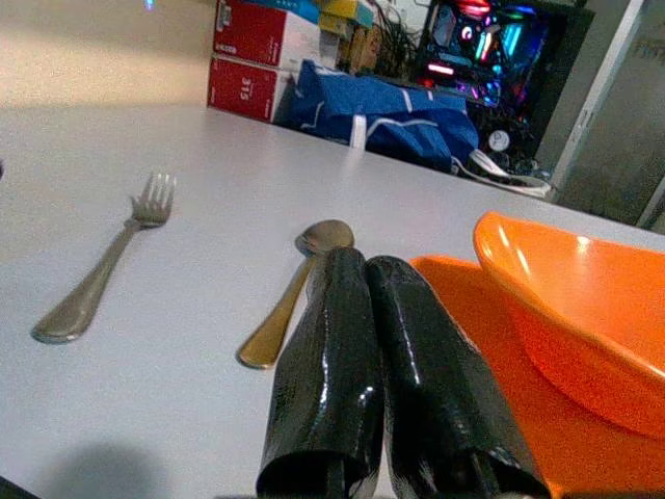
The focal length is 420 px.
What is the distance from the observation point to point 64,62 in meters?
0.581

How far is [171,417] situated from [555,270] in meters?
0.252

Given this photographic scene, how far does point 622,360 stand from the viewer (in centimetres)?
14.7

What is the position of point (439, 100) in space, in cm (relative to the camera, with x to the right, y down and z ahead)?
(20.7, -28.0, 80.8)

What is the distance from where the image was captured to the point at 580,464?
7.02 inches

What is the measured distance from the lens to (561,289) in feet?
0.924

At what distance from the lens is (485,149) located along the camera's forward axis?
101.1cm

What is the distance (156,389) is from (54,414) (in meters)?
0.036

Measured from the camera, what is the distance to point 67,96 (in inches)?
23.48

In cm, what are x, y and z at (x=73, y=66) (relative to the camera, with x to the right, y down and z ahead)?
(-36.7, -25.5, 59.4)

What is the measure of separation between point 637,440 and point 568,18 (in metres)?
1.180

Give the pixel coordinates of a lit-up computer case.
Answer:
[488,47]

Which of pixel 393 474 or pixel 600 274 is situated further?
pixel 600 274

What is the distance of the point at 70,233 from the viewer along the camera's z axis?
0.275 meters

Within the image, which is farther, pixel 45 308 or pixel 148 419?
pixel 45 308

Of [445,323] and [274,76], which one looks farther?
[274,76]

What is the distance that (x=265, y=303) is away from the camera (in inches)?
9.83

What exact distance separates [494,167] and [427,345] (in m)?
0.841
